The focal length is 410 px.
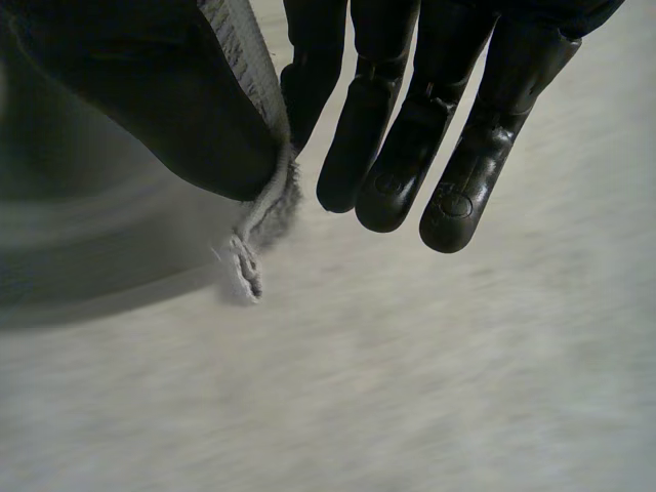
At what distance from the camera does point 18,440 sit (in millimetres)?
455

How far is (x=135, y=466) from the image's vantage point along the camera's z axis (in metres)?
0.492

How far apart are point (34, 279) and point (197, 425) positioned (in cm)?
26.7

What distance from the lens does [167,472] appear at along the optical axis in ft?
1.650

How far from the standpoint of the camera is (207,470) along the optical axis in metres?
0.518

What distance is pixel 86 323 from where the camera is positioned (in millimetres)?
487

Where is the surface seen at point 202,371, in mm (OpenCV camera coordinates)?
(-159, 169, 526)

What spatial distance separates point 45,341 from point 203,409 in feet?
0.673

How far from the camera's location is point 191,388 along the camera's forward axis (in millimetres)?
521

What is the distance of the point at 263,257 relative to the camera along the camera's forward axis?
0.564 metres

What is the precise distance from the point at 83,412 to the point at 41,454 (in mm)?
59

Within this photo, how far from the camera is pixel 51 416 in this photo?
467 mm

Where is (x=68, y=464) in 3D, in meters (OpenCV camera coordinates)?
(-0.300, 0.261, 0.469)

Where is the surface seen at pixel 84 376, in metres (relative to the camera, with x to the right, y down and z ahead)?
(-0.289, 0.161, 0.482)

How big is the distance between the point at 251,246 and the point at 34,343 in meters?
0.280

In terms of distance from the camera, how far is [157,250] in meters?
0.519

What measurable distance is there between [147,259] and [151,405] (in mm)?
183

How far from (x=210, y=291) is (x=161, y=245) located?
0.087 metres
